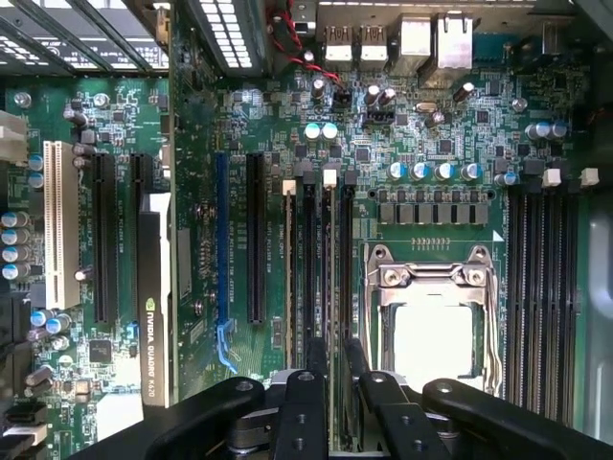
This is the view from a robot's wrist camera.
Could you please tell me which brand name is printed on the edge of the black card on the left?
The brand name printed on it is NVIDIA.
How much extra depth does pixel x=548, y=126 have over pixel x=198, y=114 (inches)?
approximately 1.6 in
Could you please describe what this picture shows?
The picture looks down into an open computer case, with a processor socket, memory slots and expansion slots in view and a black robotic gripper reaching in from the bottom.
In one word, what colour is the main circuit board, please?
Green
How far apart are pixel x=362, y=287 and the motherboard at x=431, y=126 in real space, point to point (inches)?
approximately 3.7 in
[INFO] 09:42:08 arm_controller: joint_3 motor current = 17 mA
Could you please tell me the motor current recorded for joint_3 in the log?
It was 17 mA.
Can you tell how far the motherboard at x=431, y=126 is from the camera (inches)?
approximately 8.0 in
